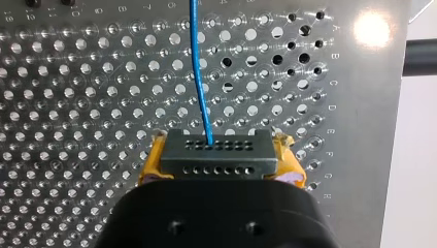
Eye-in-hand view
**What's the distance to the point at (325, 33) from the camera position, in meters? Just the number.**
0.249

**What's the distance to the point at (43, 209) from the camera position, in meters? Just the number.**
0.324

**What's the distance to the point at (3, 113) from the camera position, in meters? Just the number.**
0.292

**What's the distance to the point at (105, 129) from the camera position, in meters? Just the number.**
0.286

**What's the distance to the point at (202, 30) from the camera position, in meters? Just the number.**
0.247

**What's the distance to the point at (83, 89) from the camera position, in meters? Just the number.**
0.275

